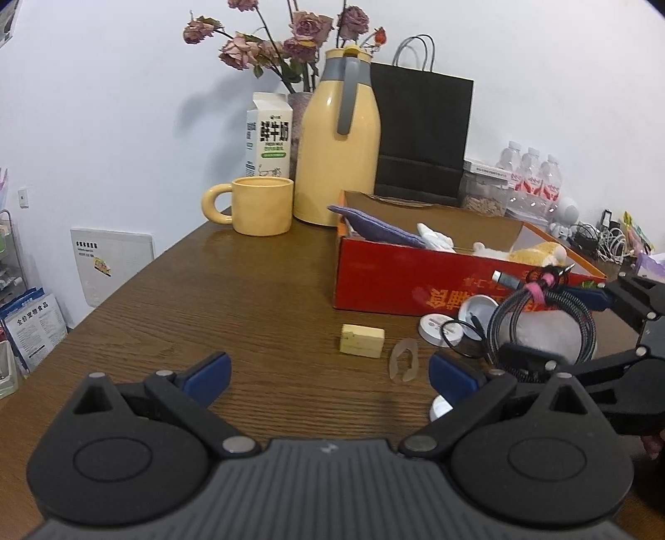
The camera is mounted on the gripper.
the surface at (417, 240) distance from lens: 25 centimeters
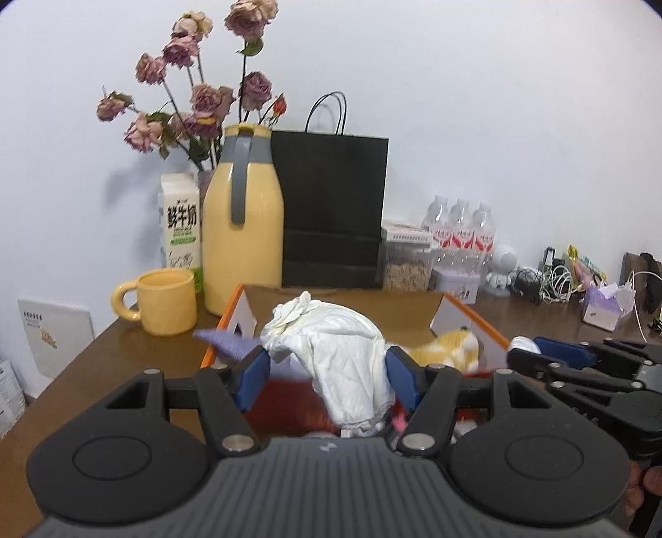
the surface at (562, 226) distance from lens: 75 centimeters
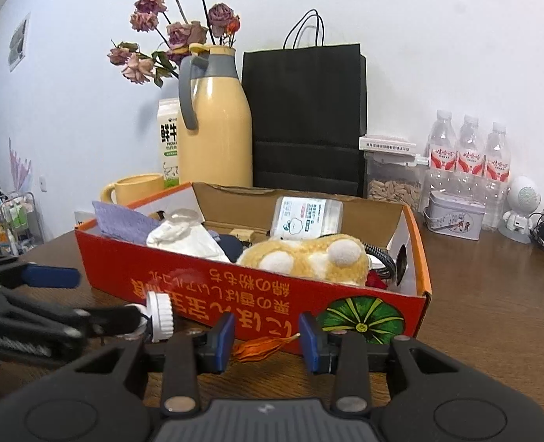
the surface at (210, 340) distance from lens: 10 centimeters
